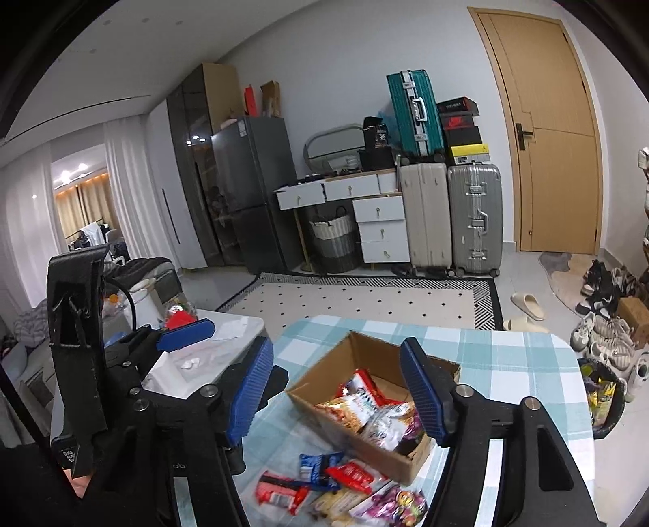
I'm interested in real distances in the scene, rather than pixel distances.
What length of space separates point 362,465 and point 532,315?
1.502 metres

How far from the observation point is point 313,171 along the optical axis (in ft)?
8.506

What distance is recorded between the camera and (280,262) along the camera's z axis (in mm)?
2554

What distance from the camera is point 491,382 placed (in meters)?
0.386

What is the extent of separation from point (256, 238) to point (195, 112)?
1.802m

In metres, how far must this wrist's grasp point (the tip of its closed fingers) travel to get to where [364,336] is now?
0.326

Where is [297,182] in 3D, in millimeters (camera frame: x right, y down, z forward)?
(-358, -920, 2186)

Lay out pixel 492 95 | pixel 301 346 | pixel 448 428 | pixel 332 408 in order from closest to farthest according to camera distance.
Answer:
pixel 448 428 → pixel 332 408 → pixel 301 346 → pixel 492 95

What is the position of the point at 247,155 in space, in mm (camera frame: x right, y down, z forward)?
(-859, -1219, 2090)

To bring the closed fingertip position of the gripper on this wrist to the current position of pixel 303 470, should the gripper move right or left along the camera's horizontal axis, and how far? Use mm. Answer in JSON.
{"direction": "left", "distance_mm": 50}

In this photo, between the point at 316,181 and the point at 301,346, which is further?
the point at 316,181

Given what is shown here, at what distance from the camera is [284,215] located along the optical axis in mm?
2483

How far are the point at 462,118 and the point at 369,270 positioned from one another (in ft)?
5.141

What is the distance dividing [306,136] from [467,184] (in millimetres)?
1850

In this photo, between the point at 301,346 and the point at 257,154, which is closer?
the point at 301,346

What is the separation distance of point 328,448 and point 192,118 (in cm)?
333.6

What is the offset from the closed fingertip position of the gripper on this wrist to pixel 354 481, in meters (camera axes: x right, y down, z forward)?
(0.023, 0.225, 0.117)

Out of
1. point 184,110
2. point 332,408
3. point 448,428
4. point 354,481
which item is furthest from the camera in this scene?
point 184,110

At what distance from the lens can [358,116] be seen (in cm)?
212.2

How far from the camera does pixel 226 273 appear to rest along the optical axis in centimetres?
304.7

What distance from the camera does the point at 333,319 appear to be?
28.28 inches

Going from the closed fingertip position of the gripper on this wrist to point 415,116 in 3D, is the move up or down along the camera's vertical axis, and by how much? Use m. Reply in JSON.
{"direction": "up", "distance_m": 1.214}

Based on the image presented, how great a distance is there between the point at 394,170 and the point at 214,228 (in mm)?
2272

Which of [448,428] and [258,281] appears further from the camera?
[258,281]

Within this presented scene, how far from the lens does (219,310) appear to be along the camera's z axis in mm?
2129

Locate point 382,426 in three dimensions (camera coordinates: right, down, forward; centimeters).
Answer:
(6.5, 20.2, 29.9)

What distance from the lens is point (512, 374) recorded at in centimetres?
38.2
